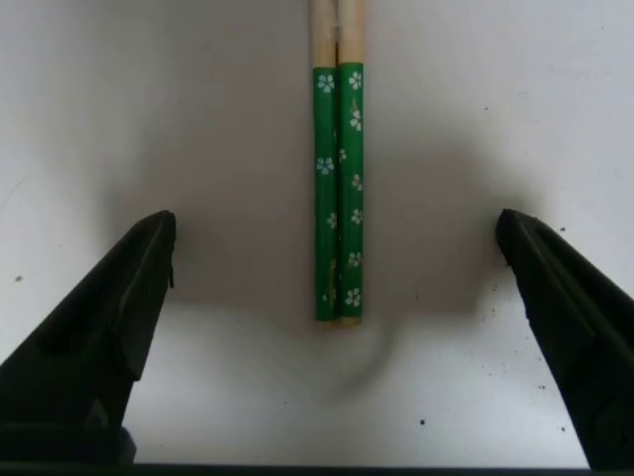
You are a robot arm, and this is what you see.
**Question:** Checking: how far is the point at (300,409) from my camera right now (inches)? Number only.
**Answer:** 5.5

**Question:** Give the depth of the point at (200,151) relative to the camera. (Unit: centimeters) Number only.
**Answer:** 12.7

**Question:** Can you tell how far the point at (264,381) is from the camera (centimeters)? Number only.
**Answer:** 14.0

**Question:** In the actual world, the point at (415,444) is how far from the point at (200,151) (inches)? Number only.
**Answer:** 4.5

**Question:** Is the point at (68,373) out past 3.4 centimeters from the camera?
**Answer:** Yes

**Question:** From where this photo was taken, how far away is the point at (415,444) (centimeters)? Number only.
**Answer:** 14.1

